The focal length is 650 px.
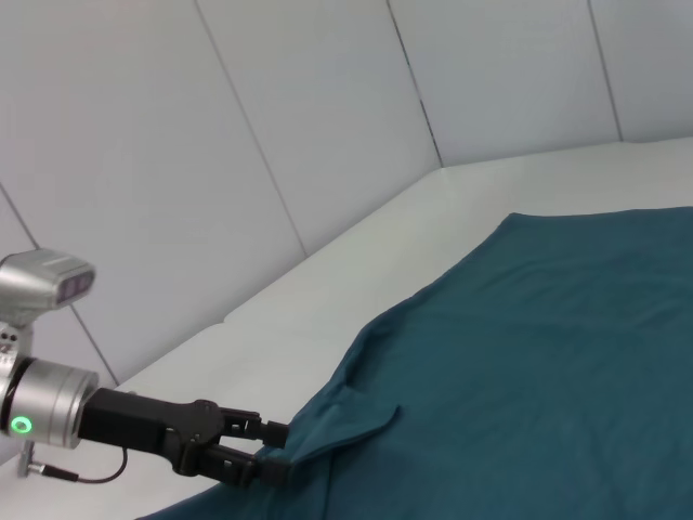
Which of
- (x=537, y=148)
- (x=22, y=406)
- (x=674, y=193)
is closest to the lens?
(x=22, y=406)

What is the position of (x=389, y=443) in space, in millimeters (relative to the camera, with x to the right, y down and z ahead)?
(32, 157, 569)

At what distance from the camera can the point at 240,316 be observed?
1.03 metres

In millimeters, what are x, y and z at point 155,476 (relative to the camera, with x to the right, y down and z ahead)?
(-204, 221, 685)

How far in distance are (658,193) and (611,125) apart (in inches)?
10.69

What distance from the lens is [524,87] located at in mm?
1156

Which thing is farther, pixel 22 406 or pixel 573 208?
pixel 573 208

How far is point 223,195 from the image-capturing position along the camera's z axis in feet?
3.52

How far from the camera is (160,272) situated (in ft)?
3.32

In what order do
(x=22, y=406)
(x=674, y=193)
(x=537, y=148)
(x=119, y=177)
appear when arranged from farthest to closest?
(x=537, y=148) → (x=119, y=177) → (x=674, y=193) → (x=22, y=406)

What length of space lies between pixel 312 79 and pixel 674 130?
23.55 inches

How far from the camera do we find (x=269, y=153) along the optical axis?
1.13 m

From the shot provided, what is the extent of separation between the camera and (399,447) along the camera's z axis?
1.830ft

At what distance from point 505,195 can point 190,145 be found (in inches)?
20.03

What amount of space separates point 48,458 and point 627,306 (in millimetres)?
701

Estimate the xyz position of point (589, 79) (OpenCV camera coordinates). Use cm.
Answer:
(38.0, -29.3, 106.1)

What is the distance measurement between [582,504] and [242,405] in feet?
1.38

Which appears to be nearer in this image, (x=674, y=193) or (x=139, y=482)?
(x=139, y=482)

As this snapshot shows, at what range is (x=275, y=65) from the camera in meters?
1.12

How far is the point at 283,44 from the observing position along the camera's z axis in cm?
113.0

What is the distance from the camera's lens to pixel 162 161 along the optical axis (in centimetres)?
100.5

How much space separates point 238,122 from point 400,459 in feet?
2.32

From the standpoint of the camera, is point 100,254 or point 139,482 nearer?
point 139,482
